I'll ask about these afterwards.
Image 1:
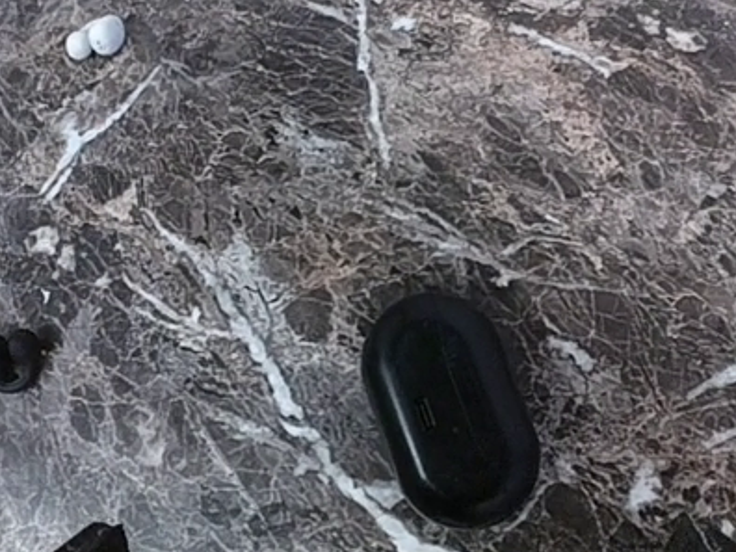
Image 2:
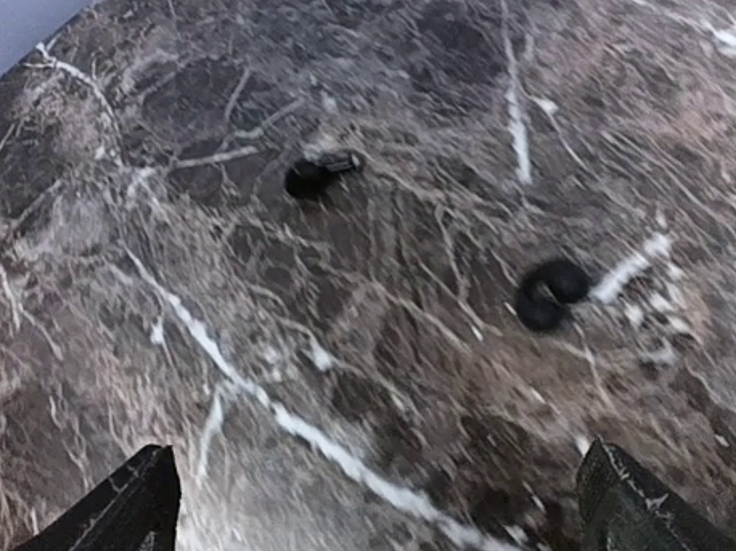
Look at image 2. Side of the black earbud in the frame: right.
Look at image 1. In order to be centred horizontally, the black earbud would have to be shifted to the right.
